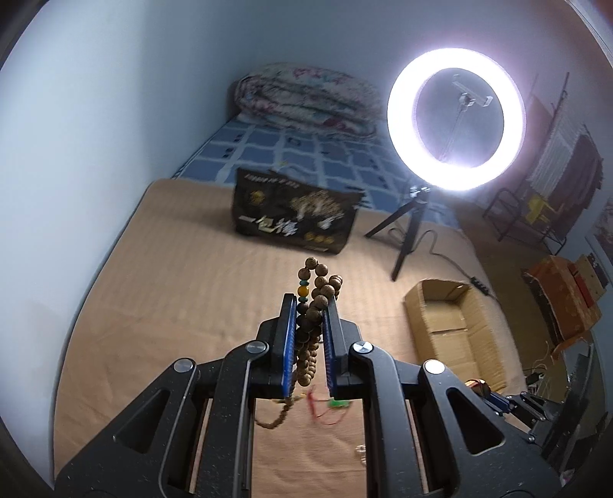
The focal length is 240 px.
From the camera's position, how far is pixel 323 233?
460 mm

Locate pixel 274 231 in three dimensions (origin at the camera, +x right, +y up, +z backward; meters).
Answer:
(-0.065, 0.019, -0.461)

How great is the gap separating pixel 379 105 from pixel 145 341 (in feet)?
3.935

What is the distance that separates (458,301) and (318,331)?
497 mm

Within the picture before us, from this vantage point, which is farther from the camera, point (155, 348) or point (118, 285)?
point (118, 285)

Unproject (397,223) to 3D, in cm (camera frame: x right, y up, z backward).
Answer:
(25.8, 5.2, -64.4)

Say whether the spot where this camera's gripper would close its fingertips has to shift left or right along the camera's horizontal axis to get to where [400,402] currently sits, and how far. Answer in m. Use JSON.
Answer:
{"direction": "right", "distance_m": 0.026}

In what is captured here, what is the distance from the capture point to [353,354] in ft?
0.242

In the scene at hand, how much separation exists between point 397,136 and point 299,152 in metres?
0.588

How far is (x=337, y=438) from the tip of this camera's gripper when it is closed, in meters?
0.266

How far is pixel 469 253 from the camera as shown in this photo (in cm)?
64.0

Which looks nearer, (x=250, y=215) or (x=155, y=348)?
(x=155, y=348)

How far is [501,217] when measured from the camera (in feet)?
6.174

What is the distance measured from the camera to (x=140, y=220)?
0.427 meters

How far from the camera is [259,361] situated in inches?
2.81

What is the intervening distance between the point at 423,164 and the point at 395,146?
6.3cm

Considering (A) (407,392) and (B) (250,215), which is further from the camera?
(B) (250,215)

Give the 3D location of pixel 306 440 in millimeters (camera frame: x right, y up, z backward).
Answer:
(-2, -267, -233)

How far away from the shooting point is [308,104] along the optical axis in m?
0.969

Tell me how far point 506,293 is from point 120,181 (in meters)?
1.841

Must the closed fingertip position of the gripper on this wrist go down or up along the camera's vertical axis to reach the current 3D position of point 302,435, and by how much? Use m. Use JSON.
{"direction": "down", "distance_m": 0.226}

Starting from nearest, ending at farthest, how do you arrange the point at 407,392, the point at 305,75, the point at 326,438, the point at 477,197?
the point at 407,392
the point at 326,438
the point at 305,75
the point at 477,197

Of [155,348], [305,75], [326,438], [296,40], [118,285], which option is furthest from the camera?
[296,40]

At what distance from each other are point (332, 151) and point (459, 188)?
0.683m

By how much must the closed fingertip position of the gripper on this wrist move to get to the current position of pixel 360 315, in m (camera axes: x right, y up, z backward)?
(0.095, -0.098, -0.272)

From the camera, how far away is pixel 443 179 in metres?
0.372

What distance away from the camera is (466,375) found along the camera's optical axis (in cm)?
32.7
